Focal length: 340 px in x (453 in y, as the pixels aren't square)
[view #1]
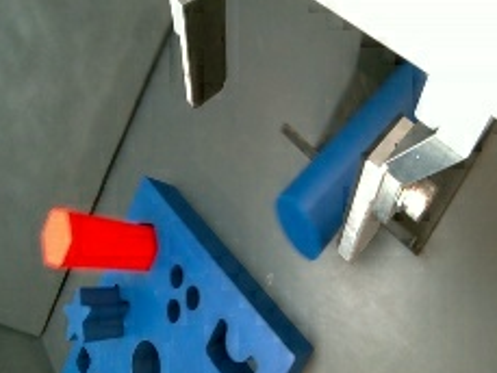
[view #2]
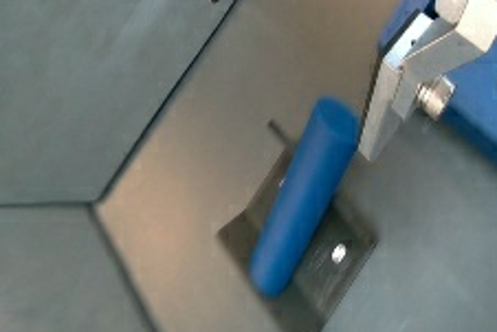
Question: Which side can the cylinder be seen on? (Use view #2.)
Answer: right

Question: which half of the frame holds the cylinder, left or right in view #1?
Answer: left

